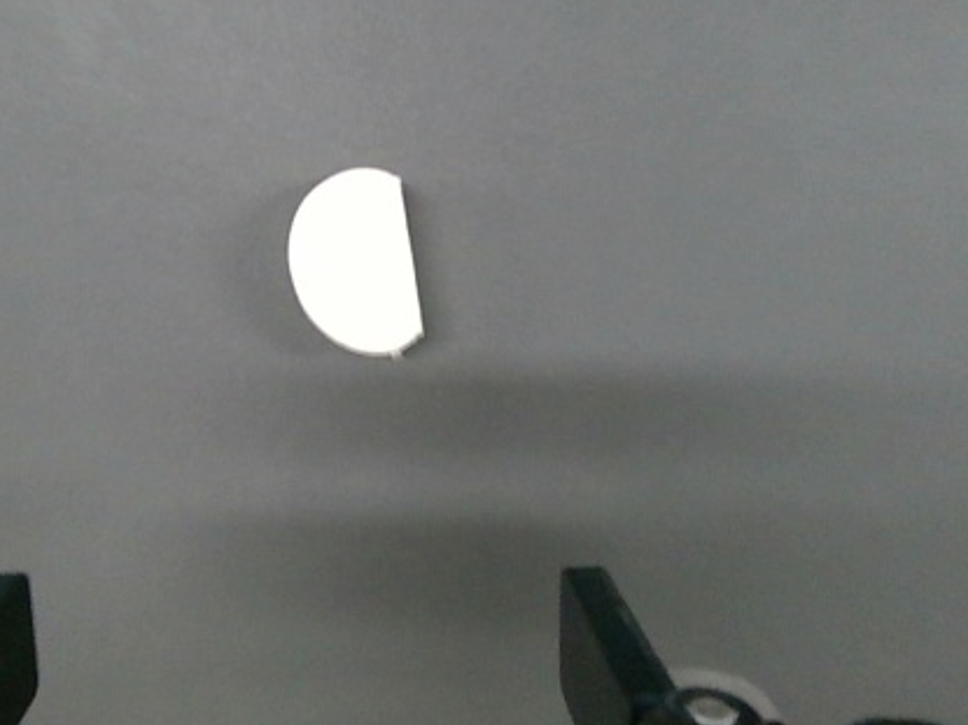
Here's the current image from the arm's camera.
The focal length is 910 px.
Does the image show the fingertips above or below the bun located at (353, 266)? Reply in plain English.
The fingertips appear below the bun located at (353, 266) in the image.
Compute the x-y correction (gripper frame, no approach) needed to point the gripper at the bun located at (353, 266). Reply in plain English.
Aligning the claw with the bun located at (353, 266) in the gripper's own frame takes 0.009 meters to the right and 0.056 meters up.
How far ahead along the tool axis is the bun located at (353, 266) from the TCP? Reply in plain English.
The fingertips would draw even with the bun located at (353, 266) after a forward move of 0.158 meters.
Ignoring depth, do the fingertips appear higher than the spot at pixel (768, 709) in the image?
Yes.
